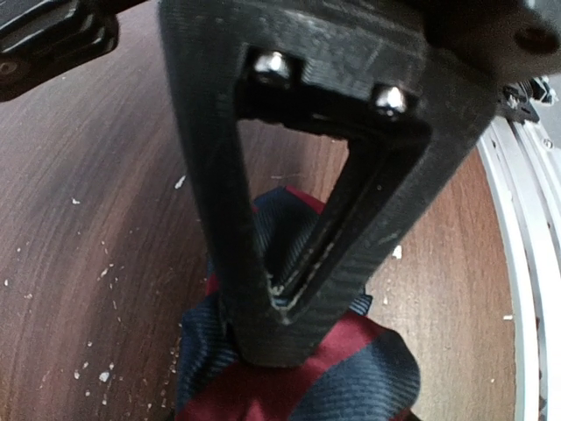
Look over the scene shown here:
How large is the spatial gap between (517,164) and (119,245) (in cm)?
25.7

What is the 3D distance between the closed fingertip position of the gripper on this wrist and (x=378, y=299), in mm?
50

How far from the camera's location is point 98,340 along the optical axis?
0.345 feet

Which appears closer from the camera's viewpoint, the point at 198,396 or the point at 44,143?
the point at 198,396

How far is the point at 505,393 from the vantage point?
9.3 cm

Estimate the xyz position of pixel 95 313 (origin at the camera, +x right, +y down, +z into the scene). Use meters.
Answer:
(-0.089, 0.043, 0.112)

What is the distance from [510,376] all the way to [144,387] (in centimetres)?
16.3

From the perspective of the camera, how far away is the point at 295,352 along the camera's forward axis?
0.068m

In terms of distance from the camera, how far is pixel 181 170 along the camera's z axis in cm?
15.5

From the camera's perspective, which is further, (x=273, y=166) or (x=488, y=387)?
(x=273, y=166)

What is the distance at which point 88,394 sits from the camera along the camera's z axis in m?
0.092

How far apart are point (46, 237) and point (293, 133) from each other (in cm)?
16.0

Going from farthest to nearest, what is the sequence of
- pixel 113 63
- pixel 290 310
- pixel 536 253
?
pixel 113 63
pixel 536 253
pixel 290 310

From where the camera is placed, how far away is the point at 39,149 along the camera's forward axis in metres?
0.169

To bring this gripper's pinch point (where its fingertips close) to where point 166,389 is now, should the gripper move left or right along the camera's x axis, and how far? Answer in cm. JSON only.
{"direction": "left", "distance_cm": 5.0}

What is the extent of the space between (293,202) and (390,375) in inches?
3.21

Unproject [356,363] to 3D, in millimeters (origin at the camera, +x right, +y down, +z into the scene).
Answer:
(18, 39, 71)

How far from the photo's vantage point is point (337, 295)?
0.204ft

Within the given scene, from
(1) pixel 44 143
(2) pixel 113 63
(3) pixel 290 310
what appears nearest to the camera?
(3) pixel 290 310

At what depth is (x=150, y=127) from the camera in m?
0.175

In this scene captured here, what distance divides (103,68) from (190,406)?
301 millimetres

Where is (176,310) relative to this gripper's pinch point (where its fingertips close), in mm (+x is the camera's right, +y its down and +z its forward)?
(-48, -14, 22)

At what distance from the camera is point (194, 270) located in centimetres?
12.5

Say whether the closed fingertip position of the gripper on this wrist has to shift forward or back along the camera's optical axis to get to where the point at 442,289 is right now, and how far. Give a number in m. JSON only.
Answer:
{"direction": "forward", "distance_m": 0.028}

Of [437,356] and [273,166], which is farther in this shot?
[273,166]

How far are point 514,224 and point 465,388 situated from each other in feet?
0.332

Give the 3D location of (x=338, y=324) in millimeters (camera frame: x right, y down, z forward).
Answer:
(15, 30, 81)
